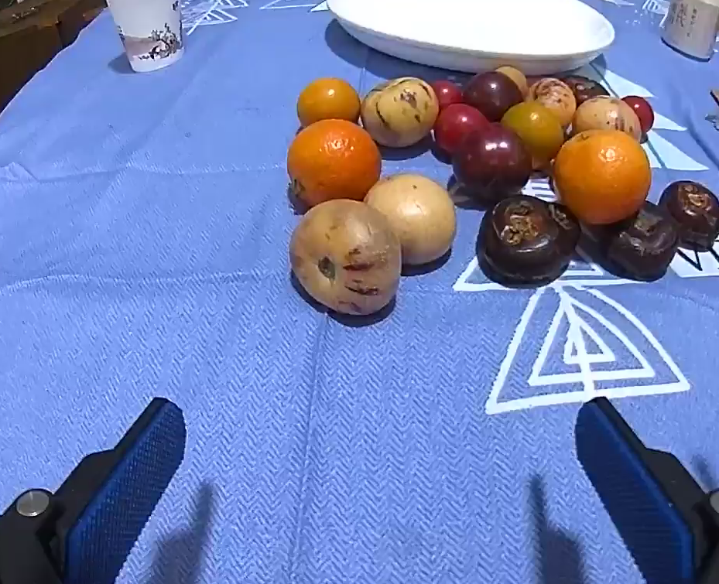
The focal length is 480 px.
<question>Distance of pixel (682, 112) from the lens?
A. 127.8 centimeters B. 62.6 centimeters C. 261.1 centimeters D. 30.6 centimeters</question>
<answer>D.</answer>
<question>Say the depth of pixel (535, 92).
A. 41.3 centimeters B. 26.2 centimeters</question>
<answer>B.</answer>
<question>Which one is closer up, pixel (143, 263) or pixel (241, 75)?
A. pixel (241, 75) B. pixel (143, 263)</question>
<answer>B.</answer>
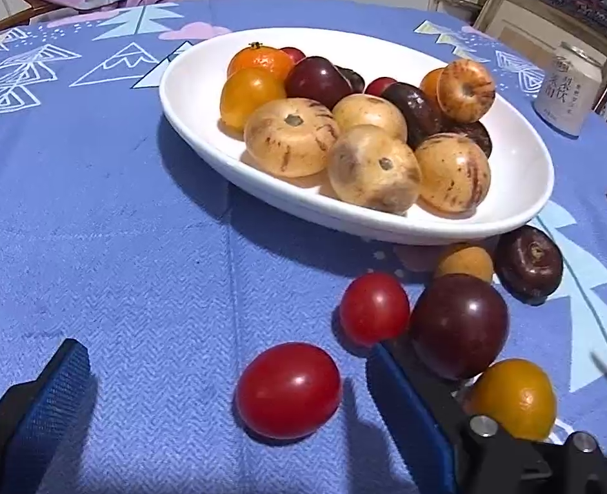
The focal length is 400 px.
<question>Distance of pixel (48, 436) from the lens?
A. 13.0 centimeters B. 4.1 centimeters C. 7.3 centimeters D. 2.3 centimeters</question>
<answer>C.</answer>
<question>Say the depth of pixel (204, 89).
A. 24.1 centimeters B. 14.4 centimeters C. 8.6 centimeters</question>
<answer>A.</answer>
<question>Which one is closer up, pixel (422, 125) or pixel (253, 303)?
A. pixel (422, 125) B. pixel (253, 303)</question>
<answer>B.</answer>
